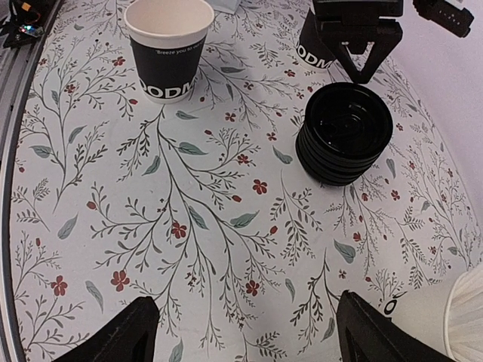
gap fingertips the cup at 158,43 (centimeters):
21.2
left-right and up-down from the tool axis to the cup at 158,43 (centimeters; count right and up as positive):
(-7.4, 11.1)
